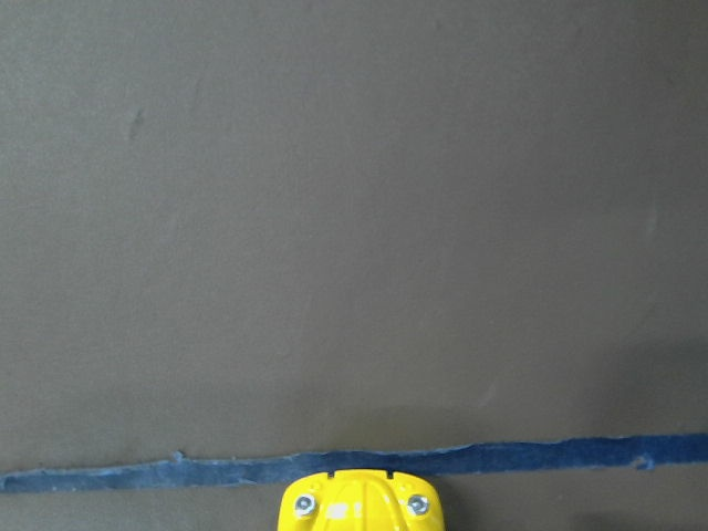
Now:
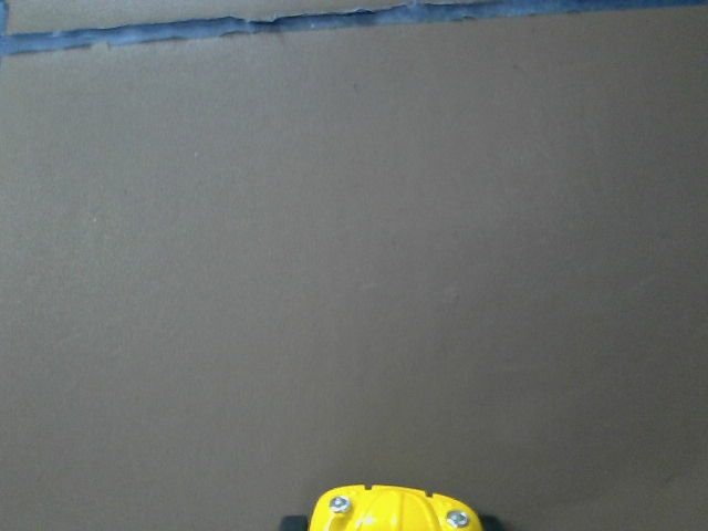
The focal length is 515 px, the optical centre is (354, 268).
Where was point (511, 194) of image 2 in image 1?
out of view
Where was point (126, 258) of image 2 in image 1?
out of view
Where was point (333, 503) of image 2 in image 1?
moved
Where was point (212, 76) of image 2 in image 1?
out of view
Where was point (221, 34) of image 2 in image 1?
out of view
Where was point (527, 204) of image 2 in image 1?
out of view
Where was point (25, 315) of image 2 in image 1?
out of view
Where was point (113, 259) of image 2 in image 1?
out of view
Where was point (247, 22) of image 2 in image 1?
out of view
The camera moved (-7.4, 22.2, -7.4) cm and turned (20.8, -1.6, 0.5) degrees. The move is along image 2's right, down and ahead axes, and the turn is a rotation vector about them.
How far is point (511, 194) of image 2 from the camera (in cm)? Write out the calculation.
Match in image 1: out of view, so can't triangulate
Depth by eye ~ 18.5 cm
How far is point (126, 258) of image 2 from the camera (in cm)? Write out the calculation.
Match in image 1: out of view, so can't triangulate
Depth by eye ~ 18.3 cm
